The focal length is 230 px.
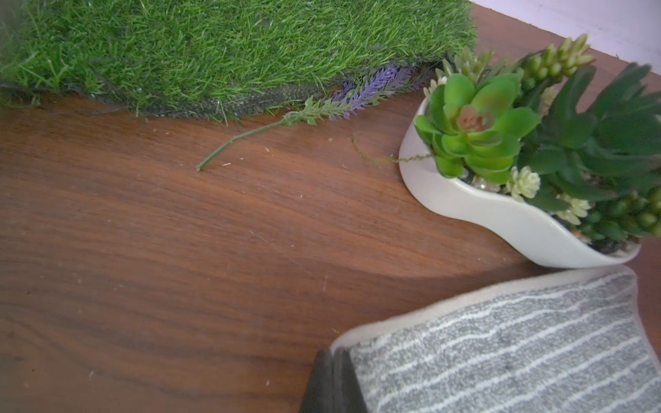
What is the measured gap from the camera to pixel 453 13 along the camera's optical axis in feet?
0.592

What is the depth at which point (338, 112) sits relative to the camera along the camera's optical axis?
0.170 meters

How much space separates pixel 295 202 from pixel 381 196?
62 millimetres

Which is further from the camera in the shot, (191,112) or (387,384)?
(191,112)

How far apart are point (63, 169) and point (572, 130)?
0.281 metres

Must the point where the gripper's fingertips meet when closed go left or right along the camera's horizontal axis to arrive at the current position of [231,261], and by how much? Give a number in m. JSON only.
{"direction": "left", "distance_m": 0.060}

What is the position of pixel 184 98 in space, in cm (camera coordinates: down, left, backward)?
(-7.3, 9.1, -14.4)

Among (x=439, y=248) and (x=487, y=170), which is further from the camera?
(x=439, y=248)

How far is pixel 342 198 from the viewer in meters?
0.163

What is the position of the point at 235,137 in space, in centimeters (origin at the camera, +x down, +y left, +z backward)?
(-5.6, 6.6, -16.0)

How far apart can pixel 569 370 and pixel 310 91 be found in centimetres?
22.6

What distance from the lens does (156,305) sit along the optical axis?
0.410ft

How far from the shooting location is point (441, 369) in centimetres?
12.2

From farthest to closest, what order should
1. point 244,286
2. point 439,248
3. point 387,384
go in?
point 439,248 > point 244,286 > point 387,384

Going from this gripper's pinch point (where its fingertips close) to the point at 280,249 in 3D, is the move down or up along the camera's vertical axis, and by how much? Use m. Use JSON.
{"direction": "up", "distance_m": 0.035}

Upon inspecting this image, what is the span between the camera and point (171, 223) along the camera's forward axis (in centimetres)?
14.0

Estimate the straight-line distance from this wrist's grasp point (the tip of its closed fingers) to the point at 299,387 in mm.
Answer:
44

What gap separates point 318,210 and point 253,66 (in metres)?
0.096

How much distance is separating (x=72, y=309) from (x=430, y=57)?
26.0cm

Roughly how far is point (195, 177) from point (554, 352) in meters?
0.240

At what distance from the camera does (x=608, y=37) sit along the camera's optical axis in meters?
0.288

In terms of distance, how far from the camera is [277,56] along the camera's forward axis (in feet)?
0.499

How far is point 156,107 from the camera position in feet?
0.479

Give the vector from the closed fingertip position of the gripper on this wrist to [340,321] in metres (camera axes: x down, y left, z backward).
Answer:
(0.004, -0.006, -0.043)

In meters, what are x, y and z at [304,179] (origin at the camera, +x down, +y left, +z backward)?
(-0.029, 0.019, -0.162)

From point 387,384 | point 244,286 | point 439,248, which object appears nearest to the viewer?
point 387,384

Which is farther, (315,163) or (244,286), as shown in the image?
(315,163)
